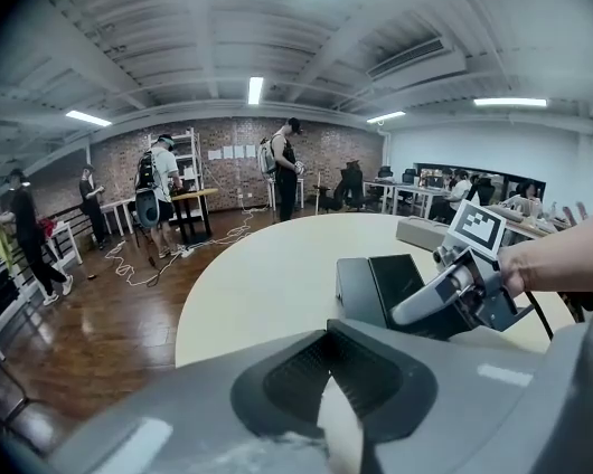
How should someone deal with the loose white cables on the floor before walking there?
Gather them up to avoid tripping.
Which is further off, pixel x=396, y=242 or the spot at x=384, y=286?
pixel x=396, y=242
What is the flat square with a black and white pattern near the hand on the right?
A visual tracking marker
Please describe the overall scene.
This is a wide fisheye view of a large room with a brick wall, a shiny wooden floor and a white ceiling with strip lights. A pale round table stands in the foreground, with dark box-like objects on it and a hand holding a gripper device at the right. Several people stand or sit around the room, some wearing backpacks, near desks and loose cables.
